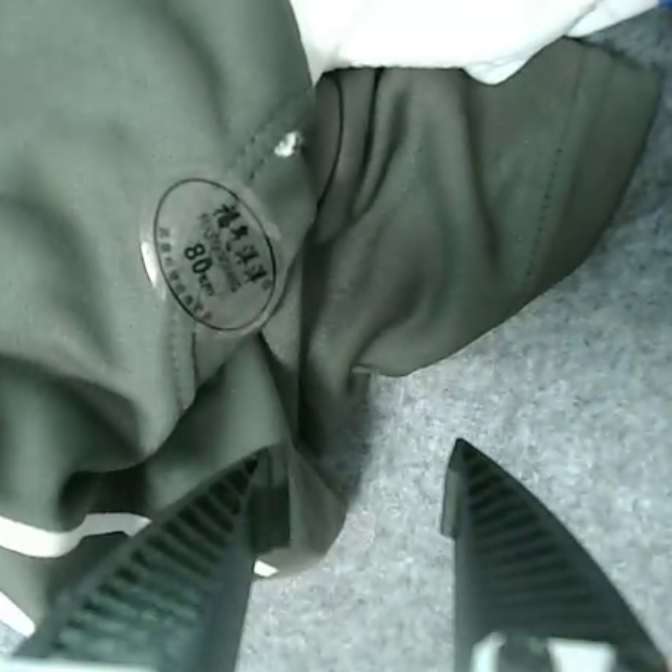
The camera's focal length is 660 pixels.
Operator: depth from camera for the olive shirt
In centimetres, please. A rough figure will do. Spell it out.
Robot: Twelve centimetres
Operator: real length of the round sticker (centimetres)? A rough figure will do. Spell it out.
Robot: Three centimetres
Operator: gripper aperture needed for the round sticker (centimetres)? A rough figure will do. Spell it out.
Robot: Two centimetres
